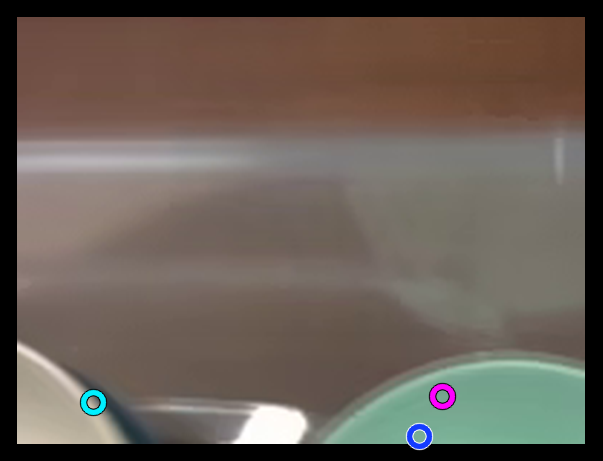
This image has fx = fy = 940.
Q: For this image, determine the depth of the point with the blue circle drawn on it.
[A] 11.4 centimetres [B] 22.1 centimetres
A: B
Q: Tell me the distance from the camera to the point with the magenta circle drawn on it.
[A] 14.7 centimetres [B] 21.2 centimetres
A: B
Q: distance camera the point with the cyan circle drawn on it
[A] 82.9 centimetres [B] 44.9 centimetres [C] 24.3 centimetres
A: C
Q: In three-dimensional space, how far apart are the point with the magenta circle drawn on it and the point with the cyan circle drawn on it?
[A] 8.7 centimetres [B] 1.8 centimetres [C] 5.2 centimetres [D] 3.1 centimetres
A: A
